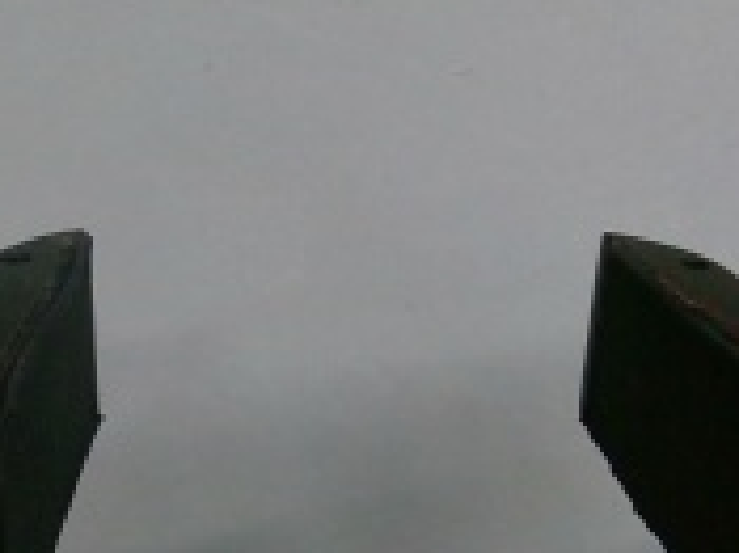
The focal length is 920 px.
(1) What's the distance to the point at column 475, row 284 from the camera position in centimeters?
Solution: 15.5
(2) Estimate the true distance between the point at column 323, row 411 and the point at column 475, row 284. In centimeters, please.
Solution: 3.6
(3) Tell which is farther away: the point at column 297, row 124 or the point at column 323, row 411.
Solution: point at column 297, row 124
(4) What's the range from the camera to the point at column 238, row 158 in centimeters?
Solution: 16.9
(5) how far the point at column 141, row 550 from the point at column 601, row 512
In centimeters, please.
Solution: 6.3
